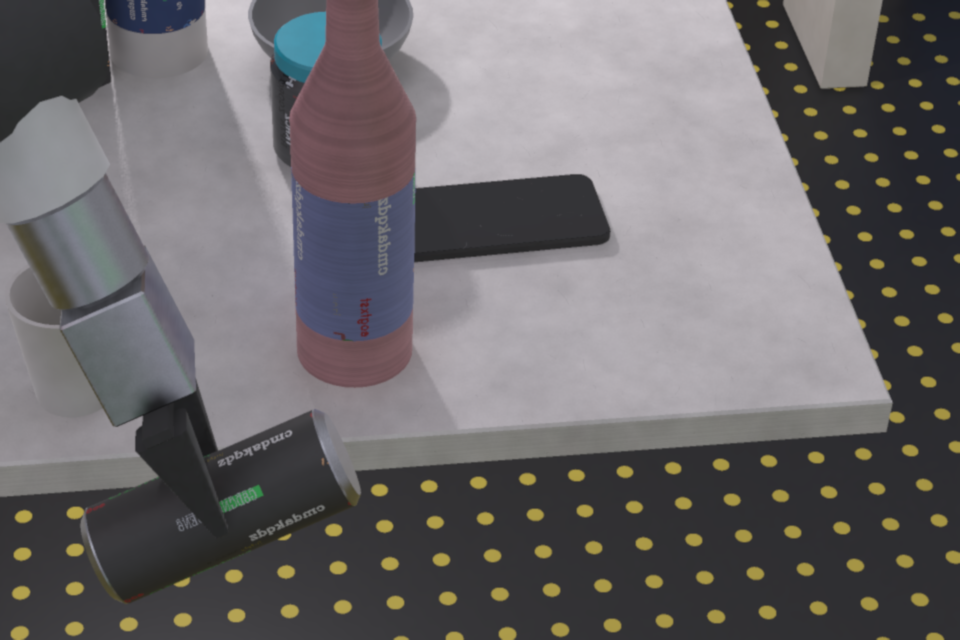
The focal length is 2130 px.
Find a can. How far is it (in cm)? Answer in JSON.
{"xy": [251, 498], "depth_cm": 104.8}
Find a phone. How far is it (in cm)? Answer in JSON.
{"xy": [507, 217], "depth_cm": 149.6}
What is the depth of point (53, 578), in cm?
230.4
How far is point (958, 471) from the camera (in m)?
2.475
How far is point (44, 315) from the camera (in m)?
1.344
